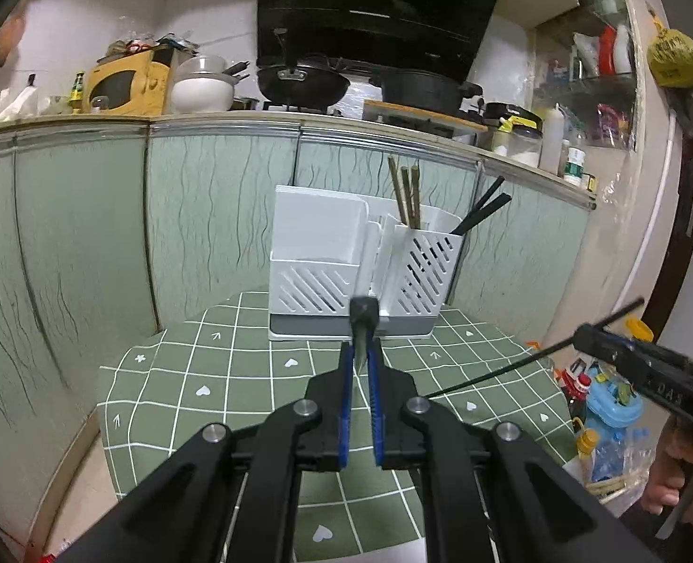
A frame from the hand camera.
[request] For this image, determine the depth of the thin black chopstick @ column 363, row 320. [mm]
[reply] Somewhere near 142 millimetres.
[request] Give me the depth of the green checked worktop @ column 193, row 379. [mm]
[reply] 270 millimetres or so.
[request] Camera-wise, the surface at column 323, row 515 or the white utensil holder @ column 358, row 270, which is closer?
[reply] That's the surface at column 323, row 515.
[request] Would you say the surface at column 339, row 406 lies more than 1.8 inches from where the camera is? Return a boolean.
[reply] true
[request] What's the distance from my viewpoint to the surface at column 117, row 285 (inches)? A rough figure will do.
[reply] It's 24 inches away.
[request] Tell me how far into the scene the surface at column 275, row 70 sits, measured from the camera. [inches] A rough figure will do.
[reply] Approximately 27 inches.
